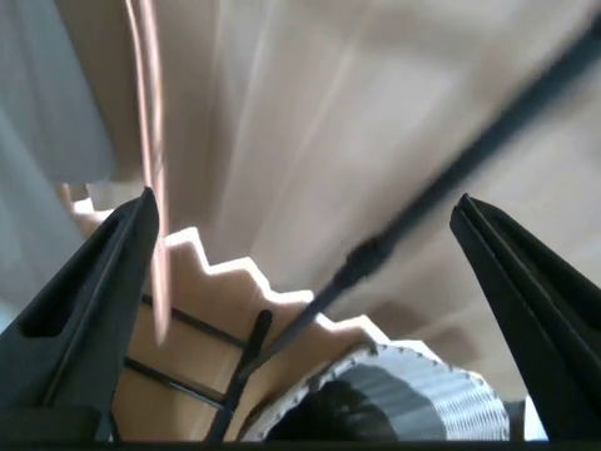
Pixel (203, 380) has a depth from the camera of 102.7 cm.
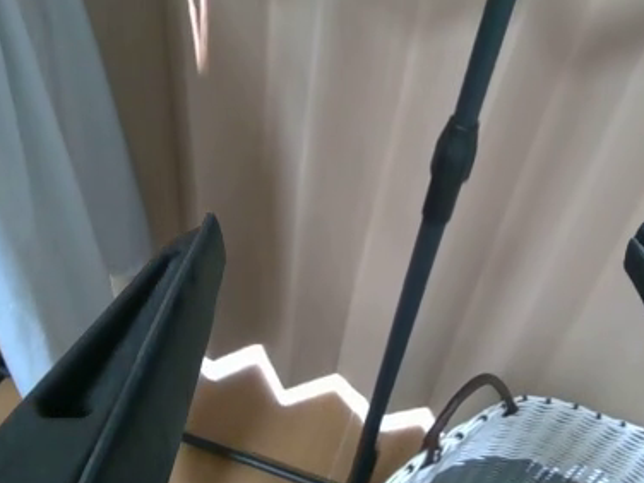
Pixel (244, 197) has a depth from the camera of 90.2 cm.
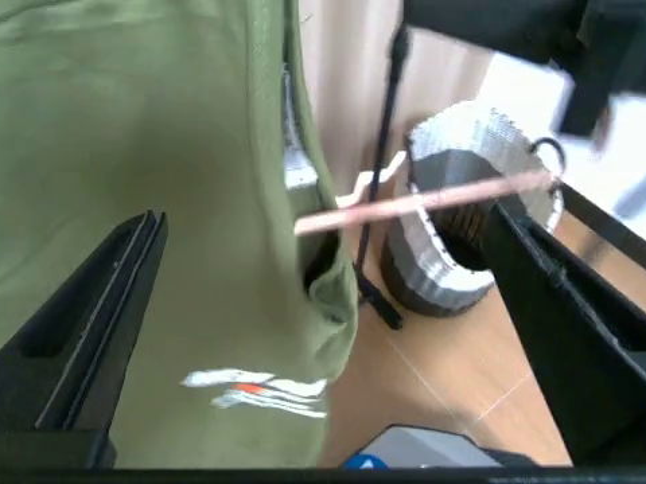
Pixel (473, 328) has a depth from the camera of 130.7 cm.
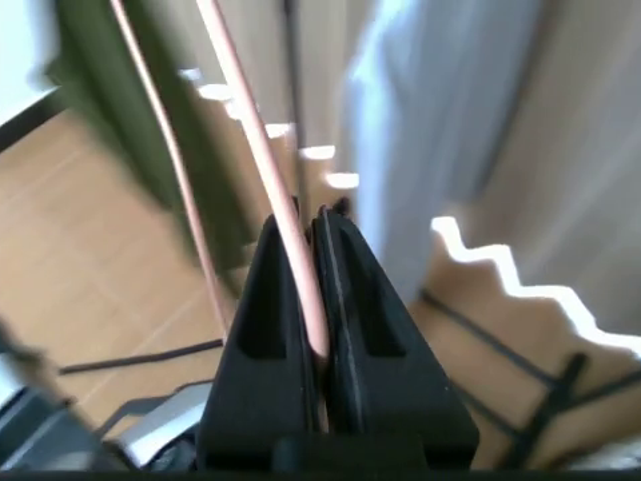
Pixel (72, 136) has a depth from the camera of 156.7 cm.
